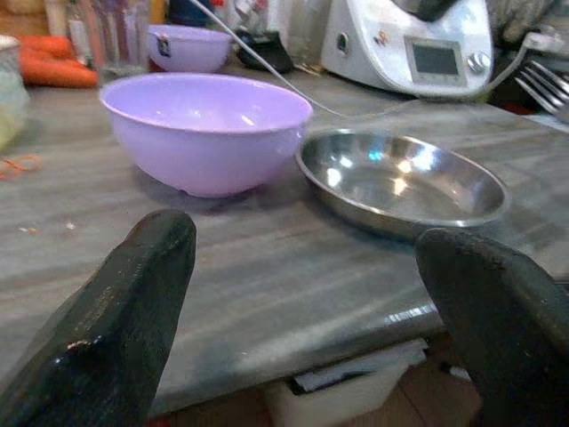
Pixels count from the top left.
please estimate depth for the spot at pixel [40, 181]
Use centimetres. Round it. Answer in JSON. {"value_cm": 25}
Need depth of the spot at pixel [402, 297] from the camera. Use centimetres. Round it. Answer in JSON. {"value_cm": 20}
Which has more distance from the camera: the spot at pixel [351, 334] or the spot at pixel [372, 395]? Answer in JSON. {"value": "spot at pixel [372, 395]"}
How much distance separates the camera from the spot at pixel [83, 152], in centimetres? Round it. Answer in JSON. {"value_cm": 30}
What depth does the camera see the spot at pixel [12, 235] at, in centimetres? Round it. Answer in JSON. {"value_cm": 20}
From this vantage point, how far off is the spot at pixel [100, 294], in centimetres? Round it. Answer in JSON. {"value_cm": 6}
